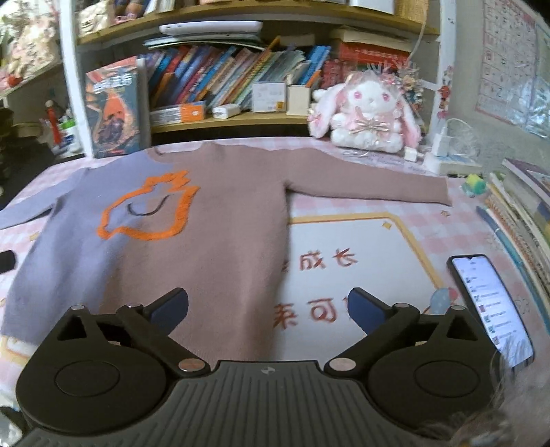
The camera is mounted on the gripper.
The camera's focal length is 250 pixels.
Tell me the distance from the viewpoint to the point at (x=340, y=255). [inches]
11 inches, roughly.
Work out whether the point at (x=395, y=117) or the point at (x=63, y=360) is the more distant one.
I think the point at (x=395, y=117).
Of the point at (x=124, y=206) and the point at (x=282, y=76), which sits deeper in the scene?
The point at (x=282, y=76) lies farther out.
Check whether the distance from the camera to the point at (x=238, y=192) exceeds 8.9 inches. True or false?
true
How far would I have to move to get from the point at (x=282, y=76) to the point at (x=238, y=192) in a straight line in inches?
Around 15 inches, point to point.
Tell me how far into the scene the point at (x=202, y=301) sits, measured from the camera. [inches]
9 inches from the camera.
